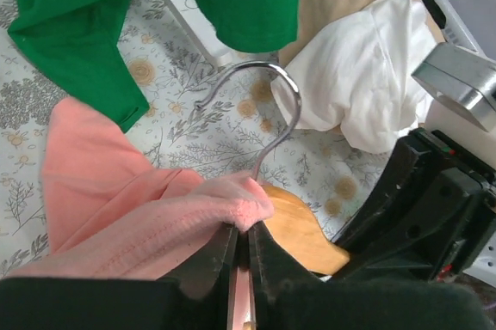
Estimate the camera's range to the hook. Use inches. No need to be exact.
19 inches
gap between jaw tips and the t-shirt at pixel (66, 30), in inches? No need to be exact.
16 inches
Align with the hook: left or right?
left
